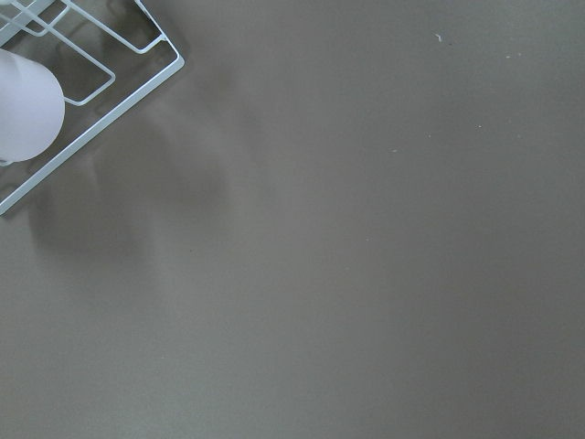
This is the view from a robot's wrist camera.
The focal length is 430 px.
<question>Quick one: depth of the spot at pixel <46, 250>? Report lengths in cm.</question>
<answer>40 cm</answer>
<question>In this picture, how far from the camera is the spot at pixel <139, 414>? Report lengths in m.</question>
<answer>0.38 m</answer>
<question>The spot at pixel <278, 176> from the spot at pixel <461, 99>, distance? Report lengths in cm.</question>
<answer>17 cm</answer>
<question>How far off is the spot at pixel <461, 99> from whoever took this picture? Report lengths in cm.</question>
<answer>37 cm</answer>
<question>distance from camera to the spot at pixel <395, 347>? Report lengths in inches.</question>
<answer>15 in</answer>
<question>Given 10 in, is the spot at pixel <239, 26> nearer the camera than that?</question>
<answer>No</answer>
